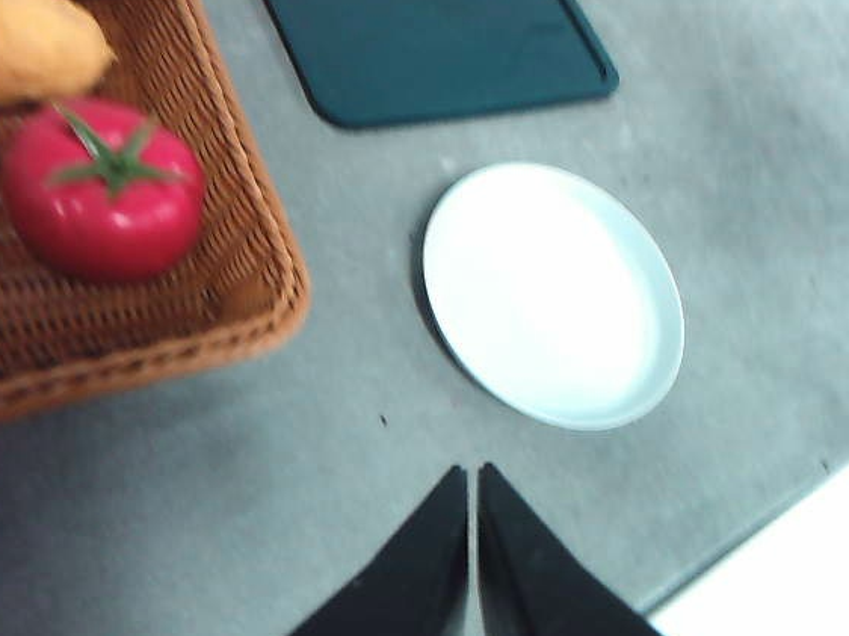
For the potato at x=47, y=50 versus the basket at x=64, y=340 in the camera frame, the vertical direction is up.
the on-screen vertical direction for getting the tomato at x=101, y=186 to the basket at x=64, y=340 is down
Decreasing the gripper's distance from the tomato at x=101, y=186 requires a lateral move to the left.
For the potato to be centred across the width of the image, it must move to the right.
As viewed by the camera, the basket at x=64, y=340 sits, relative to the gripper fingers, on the left.
